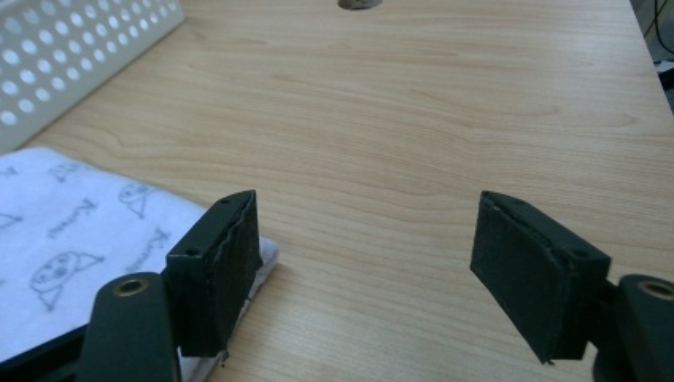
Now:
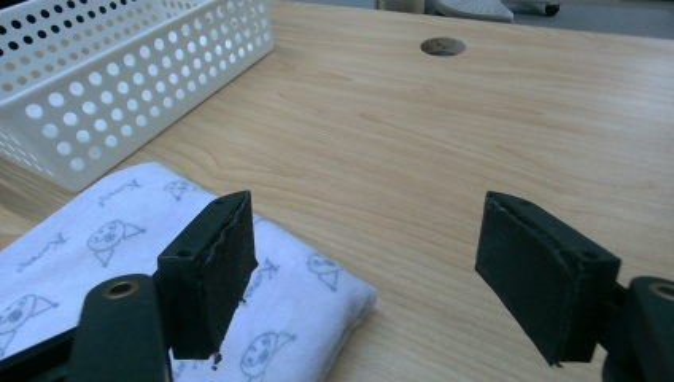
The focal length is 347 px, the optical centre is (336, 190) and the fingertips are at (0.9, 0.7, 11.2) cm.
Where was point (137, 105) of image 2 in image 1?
[19, 90]
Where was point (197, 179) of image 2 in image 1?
[97, 161]
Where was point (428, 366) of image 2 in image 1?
[336, 314]
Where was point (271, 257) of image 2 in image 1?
[161, 225]
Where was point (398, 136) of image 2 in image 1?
[312, 92]
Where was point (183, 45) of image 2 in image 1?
[65, 16]
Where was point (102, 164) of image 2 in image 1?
out of view
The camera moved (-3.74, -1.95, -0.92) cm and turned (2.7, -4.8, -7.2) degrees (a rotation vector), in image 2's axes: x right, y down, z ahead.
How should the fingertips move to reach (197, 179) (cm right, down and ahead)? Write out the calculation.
Match in image 1: (97, 161)
Lens distortion: small
Corrected for the turn = (97, 161) rotated by (-2.7, 4.8, 7.2) degrees = (143, 152)
Parallax in x = 143 - 197 = -54 px
Pixels from centre = 143 - 336 = -193 px
Depth = (focal length * move right - pixels from centre * move ahead) / parallax = (347 * (-3.74) - (-193) * (-0.92)) / (-54) = (-1297.78 - 177.56) / (-54) = -1475.34 / (-54) = 27.3 cm
Right of the camera = (x - centre x) * depth / focal length = (197 - 336) * 27.3 / 347 = -10.9 cm
Down from the camera = (y - centre y) * depth / focal length = (179 - 190) * 27.3 / 347 = -0.9 cm
Offset = (right, down, depth) - fingertips = (-10.9, -0.9, 27.3) - (0.9, 0.7, 11.2) = (-11.8, -1.6, 16.1) cm
Between the fingers? no
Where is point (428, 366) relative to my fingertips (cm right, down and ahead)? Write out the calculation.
Match in image 1: (336, 314)
Lens distortion: small
Corrected for the turn = (336, 314) rotated by (-2.7, 4.8, 7.2) degrees = (348, 334)
Parallax in x = 348 - 428 = -80 px
Pixels from centre = 348 - 336 = 12 px
Depth = (focal length * move right - pixels from centre * move ahead) / parallax = (347 * (-3.74) - 12 * (-0.92)) / (-80) = (-1297.78 - (-11.04)) / (-80) = -1286.74 / (-80) = 16.1 cm
Right of the camera = (x - centre x) * depth / focal length = (428 - 336) * 16.1 / 347 = 4.3 cm
Down from the camera = (y - centre y) * depth / focal length = (366 - 190) * 16.1 / 347 = 8.2 cm
Offset = (right, down, depth) - fingertips = (4.3, 8.2, 16.1) - (0.9, 0.7, 11.2) = (3.4, 7.5, 4.9) cm
Between the fingers? no
